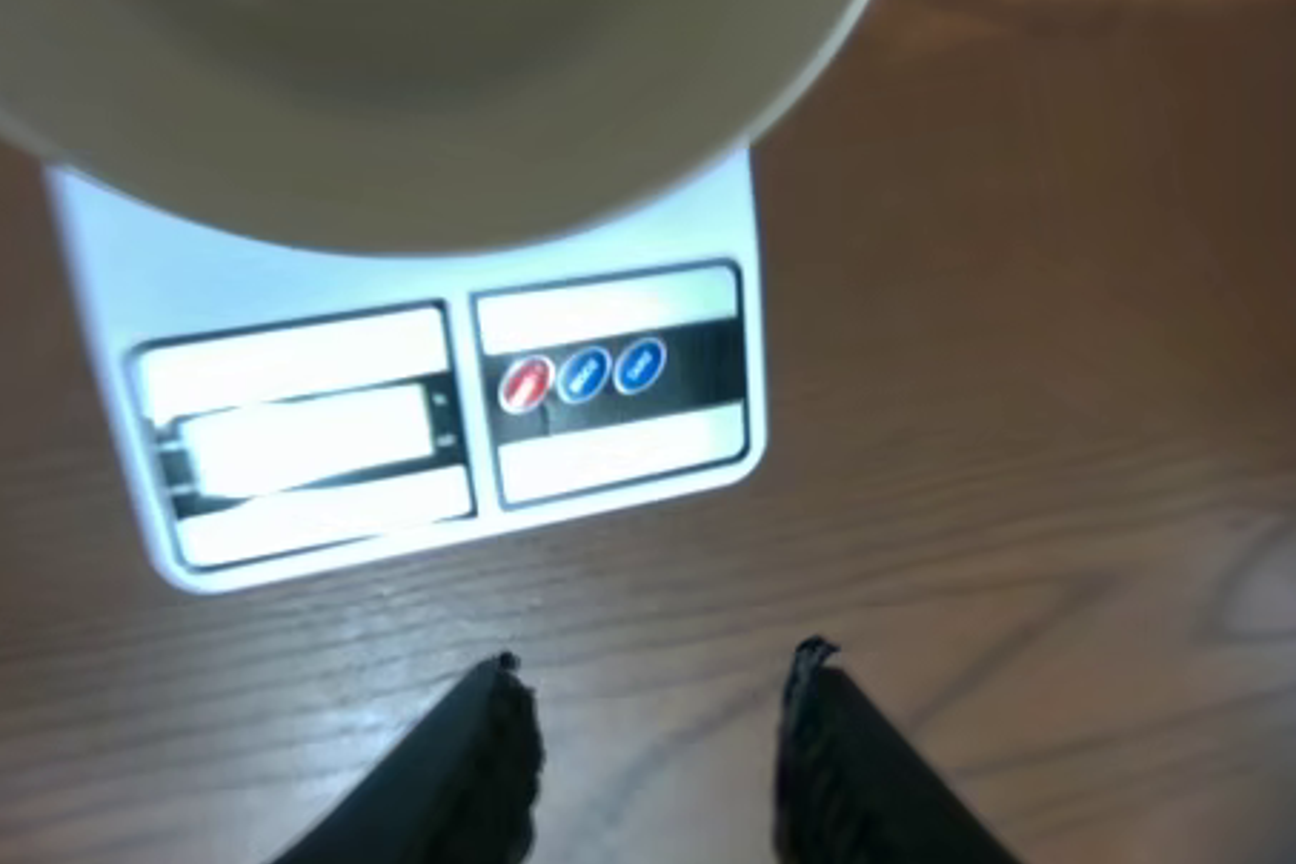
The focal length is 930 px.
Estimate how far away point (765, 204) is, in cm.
25.6
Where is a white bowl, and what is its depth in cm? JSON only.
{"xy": [361, 61], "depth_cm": 18.7}
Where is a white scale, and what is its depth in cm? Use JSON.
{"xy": [376, 407], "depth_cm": 21.4}
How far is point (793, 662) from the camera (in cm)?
28.0
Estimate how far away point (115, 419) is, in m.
0.20
